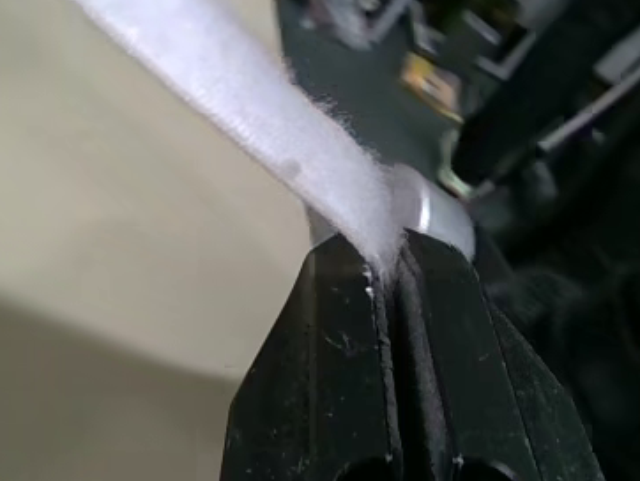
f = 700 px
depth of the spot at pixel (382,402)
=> 2.5 inches
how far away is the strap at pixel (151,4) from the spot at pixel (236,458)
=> 1.8 inches
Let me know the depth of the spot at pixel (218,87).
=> 3.0 inches
